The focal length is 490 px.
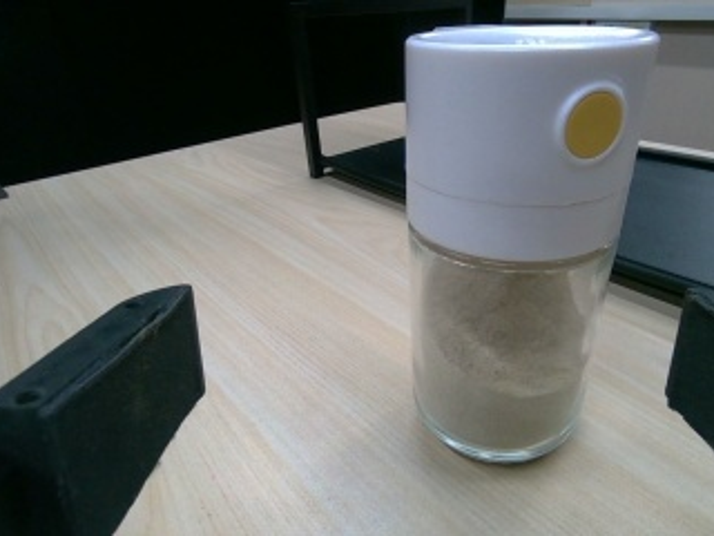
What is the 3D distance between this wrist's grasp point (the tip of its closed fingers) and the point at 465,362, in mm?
46

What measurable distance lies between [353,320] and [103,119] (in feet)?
3.848

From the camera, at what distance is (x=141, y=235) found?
36.7cm

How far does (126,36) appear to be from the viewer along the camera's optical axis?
1.156 meters

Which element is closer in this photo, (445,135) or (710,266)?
(445,135)

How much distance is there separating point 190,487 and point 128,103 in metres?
1.243

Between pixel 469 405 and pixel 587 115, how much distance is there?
96mm

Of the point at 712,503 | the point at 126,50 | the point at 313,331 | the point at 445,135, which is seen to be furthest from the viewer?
the point at 126,50

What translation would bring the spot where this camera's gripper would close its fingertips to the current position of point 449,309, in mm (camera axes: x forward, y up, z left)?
(29, -6, -11)

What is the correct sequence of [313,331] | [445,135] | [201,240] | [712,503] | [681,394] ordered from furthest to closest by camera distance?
[201,240] > [313,331] > [712,503] > [445,135] > [681,394]

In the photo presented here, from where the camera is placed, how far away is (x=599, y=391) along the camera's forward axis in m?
0.195

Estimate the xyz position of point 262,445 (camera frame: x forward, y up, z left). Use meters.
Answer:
(0.188, -0.068, 0.036)

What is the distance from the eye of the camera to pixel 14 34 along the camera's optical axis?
1029 mm

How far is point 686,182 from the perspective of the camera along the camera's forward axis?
1.211ft

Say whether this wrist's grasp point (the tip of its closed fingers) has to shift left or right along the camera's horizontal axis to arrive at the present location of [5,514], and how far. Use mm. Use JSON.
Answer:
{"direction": "left", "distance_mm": 56}

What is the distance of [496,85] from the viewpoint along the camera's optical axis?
0.339ft

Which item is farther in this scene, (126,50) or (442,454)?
(126,50)

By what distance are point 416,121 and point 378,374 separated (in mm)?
126

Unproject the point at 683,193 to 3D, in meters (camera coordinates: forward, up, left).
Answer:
(0.352, 0.057, -0.249)

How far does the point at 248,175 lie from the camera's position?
476 millimetres

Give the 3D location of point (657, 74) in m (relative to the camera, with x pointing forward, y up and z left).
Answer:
(1.378, 0.574, -0.892)

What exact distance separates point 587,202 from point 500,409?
73 mm

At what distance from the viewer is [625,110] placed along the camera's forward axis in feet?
0.354

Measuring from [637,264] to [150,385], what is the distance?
0.260 meters

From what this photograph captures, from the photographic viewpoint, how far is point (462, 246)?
12.6 centimetres

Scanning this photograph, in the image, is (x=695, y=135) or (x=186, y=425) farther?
(x=695, y=135)

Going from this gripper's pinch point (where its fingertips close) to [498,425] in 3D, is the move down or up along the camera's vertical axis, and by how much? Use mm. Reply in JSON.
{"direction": "down", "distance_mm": 45}
